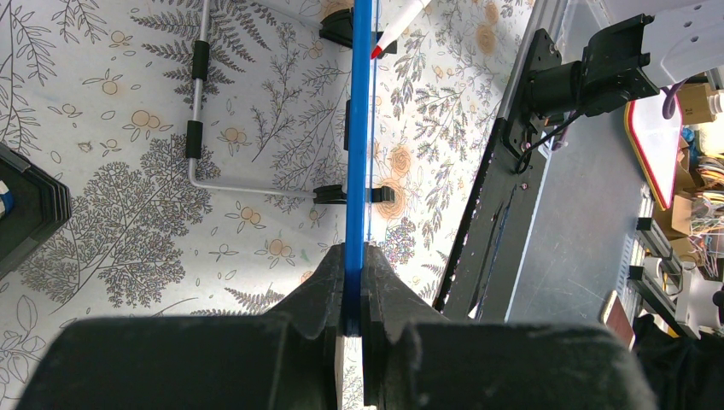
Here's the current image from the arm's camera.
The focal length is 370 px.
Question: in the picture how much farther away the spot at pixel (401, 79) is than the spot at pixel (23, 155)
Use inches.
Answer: 6.8

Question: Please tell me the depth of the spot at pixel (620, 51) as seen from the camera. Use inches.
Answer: 15.6

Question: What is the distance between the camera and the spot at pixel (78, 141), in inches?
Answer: 8.8

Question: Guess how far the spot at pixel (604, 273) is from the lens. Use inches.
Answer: 26.6

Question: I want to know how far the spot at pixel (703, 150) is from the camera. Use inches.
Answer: 108.9

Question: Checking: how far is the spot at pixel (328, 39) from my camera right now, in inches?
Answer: 12.9

